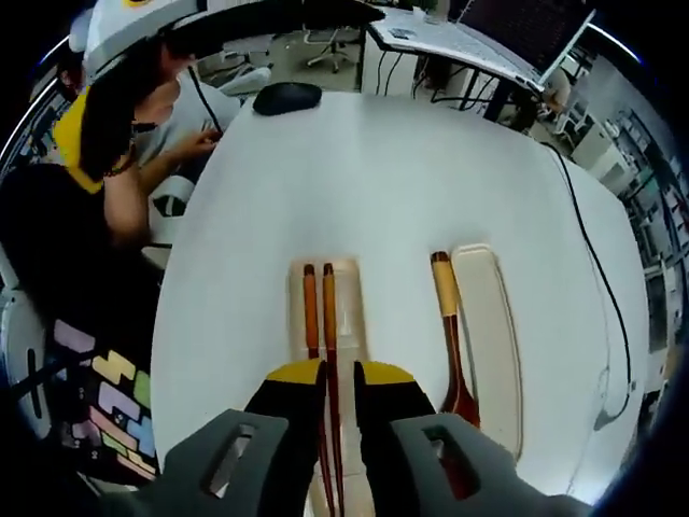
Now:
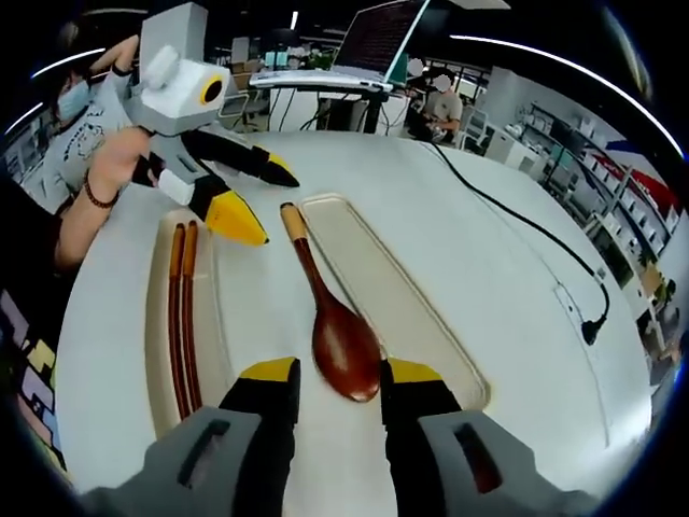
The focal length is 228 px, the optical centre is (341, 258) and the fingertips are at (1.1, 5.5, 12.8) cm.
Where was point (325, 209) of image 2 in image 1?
[473, 264]
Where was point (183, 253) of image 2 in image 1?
[319, 307]
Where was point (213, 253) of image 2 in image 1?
[362, 314]
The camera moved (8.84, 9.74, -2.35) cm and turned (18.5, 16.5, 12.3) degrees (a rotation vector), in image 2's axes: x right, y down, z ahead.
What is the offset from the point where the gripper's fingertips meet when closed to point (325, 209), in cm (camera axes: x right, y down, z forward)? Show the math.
Same point in image 1: (473, 264)
Lens distortion: large, but it has little effect on this depth
Without the rotation = (473, 264) rotated by (-18.5, -16.5, -12.3) degrees = (406, 315)
Disparity in y = 315 − 209 = 106 px
Pixels from centre = 315 − 258 = 57 px
Depth = (focal length × move down − pixels from centre × move ahead) ÷ disparity = (228 × 9.74 − 57 × (-2.35)) ÷ 106 = (2220.72 − (-133.95)) ÷ 106 = 2354.67 ÷ 106 = 22.2 cm
Right of the camera = (x − centre x) × depth ÷ focal length = (325 − 341) × 22.2 ÷ 228 = -1.6 cm
Down from the camera = (y − centre y) × depth ÷ focal length = (209 − 258) × 22.2 ÷ 228 = -4.8 cm
Offset = (right, down, depth) − fingertips = (-1.6, -4.8, 22.2) − (1.1, 5.5, 12.8) = (-2.7, -10.3, 9.4) cm
Is that point where the fingertips would close? no
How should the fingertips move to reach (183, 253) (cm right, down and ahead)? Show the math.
Same point in image 1: (319, 307)
Lens distortion: large, but it has little effect on this depth
Without the rotation = (319, 307) rotated by (-18.5, -16.5, -12.3) degrees = (263, 413)
Disparity in y = 413 − 253 = 160 px
Pixels from centre = 413 − 258 = 155 px
Depth = (focal length × move down − pixels from centre × move ahead) ÷ disparity = (228 × 9.74 − 155 × (-2.35)) ÷ 160 = (2220.72 − (-364.25)) ÷ 160 = 2584.97 ÷ 160 = 16.2 cm
Right of the camera ≈ -13.6 cm
Down from the camera ≈ -0.4 cm
Offset = (right, down, depth) − fingertips = (-13.6, -0.4, 16.2) − (1.1, 5.5, 12.8) = (-14.7, -5.9, 3.4) cm
Is that point where the fingertips would close? no
